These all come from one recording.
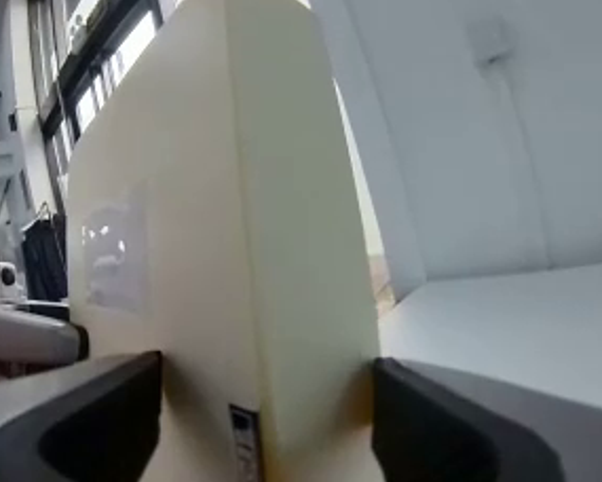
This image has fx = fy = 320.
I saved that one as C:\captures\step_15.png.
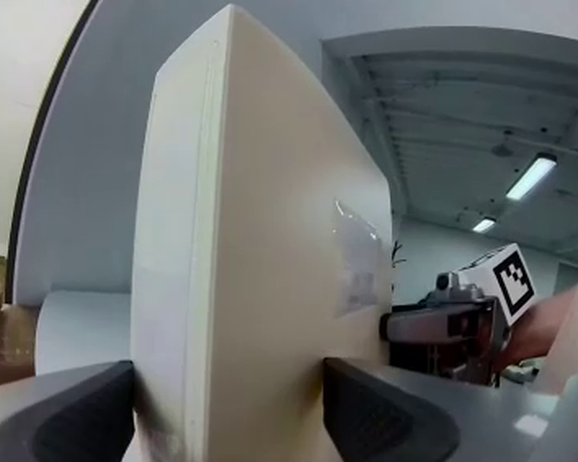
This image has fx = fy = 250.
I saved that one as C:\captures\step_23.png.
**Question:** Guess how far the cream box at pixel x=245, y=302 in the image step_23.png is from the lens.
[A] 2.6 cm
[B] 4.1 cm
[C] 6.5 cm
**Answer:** C

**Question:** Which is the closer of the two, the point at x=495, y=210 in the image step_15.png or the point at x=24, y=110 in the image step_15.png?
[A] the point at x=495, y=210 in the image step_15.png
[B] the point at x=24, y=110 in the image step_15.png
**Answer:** A

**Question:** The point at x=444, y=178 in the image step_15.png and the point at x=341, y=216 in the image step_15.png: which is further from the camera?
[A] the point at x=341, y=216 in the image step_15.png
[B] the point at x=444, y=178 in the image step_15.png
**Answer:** B

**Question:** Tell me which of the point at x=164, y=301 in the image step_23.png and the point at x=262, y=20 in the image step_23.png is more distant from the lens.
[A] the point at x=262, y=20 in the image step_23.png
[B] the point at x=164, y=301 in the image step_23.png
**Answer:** A

